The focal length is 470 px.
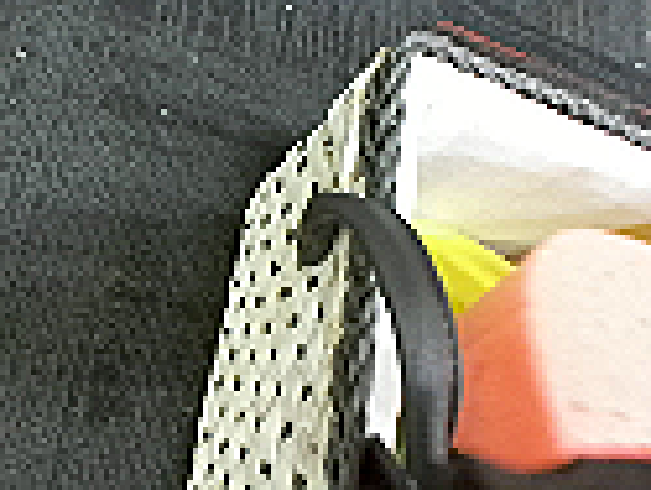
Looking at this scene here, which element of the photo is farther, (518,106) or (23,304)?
(23,304)

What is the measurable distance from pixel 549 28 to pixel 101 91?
0.47m

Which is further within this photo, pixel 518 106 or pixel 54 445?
pixel 54 445

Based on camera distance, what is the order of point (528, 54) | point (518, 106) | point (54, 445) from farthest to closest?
point (528, 54), point (54, 445), point (518, 106)

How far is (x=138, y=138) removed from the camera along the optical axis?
0.30 m

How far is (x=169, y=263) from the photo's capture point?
291 millimetres

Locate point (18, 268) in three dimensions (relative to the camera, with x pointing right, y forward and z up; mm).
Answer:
(-173, 254, -13)

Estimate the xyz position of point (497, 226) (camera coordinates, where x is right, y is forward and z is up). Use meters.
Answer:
(0.103, 0.285, 0.011)

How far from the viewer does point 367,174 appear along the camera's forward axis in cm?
16.7

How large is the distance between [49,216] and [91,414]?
117 millimetres

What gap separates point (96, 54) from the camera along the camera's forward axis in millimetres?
302

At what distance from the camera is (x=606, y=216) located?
0.26 meters

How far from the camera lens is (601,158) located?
0.23m

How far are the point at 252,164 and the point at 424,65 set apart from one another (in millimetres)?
176

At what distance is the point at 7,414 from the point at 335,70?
12.84 inches

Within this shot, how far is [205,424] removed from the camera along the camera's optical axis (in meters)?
0.27

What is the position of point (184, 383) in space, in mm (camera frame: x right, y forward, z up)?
(-86, 279, -84)

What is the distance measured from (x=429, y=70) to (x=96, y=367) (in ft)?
0.76

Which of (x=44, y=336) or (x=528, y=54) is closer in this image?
(x=44, y=336)

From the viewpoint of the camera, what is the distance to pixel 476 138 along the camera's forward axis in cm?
22.0

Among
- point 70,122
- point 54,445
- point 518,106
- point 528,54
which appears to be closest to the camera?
point 518,106

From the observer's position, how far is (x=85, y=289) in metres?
0.27

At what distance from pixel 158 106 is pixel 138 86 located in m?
0.02
